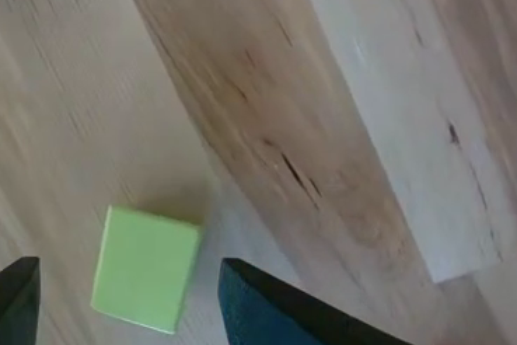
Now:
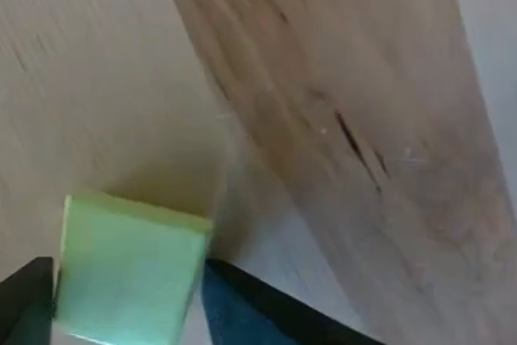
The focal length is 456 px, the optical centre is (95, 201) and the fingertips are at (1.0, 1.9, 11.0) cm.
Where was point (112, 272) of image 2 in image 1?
[134, 265]
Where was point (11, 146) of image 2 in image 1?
[65, 179]
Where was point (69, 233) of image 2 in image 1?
[108, 236]
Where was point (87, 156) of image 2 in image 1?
[117, 185]
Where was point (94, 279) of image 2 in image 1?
[121, 271]
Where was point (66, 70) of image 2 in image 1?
[104, 129]
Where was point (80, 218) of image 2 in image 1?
[115, 225]
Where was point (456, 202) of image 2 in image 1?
[368, 215]
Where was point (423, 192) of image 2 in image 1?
[345, 208]
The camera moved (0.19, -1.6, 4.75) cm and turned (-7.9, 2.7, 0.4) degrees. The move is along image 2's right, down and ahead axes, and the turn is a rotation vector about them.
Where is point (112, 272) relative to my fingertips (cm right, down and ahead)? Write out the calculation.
Same point in image 1: (134, 265)
Lens distortion: small
With the camera's turn undone = (134, 265) rotated by (7.9, -2.7, -0.4) degrees = (112, 201)
Disparity in y = 201 − 272 = -71 px
Pixels from centre = 201 − 201 = 0 px
Depth = (focal length × move down − pixels from centre × move ahead) ÷ disparity = (456 × (-1.6) − 0 × 4.75) ÷ (-71) = (-729.6 − 0) ÷ (-71) = -729.6 ÷ (-71) = 10.3 cm
Right of the camera = (x − centre x) × depth ÷ focal length = (112 − 95) × 10.3 ÷ 456 = 0.4 cm
Down from the camera = (y − centre y) × depth ÷ focal length = (272 − 201) × 10.3 ÷ 456 = 1.6 cm
From the fingertips = (right, down, depth) − fingertips = (0.4, 1.6, 10.3) − (1.0, 1.9, 11.0) = (-0.6, -0.3, -0.7) cm
If I closed now, would that point be between the fingertips? yes
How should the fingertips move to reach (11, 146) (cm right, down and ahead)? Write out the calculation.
Same point in image 1: (65, 179)
Lens distortion: small
With the camera's turn undone = (65, 179) rotated by (7.9, -2.7, -0.4) degrees = (42, 115)
Disparity in x = 42 − 11 = 31 px
Pixels from centre = 42 − 95 = -53 px
Depth = (focal length × move right − pixels from centre × move ahead) ÷ disparity = (456 × 0.19 − (-53) × 4.75) ÷ 31 = (86.64 − (-251.75)) ÷ 31 = 338.39 ÷ 31 = 10.9 cm
Right of the camera = (x − centre x) × depth ÷ focal length = (11 − 95) × 10.9 ÷ 456 = -2.0 cm
Down from the camera = (y − centre y) × depth ÷ focal length = (146 − 201) × 10.9 ÷ 456 = -1.3 cm
From the fingertips = (right, down, depth) − fingertips = (-2.0, -1.3, 10.9) − (1.0, 1.9, 11.0) = (-3.0, -3.2, -0.1) cm
If I closed now, would that point be between the fingertips? no
